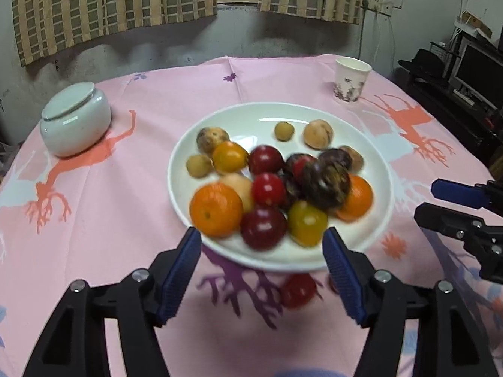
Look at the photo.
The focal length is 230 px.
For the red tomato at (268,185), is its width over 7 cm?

No.

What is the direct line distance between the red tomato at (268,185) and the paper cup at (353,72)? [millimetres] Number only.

296

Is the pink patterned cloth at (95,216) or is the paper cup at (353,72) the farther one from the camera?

paper cup

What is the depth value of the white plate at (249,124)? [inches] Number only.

12.8

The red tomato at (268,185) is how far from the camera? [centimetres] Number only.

19.8

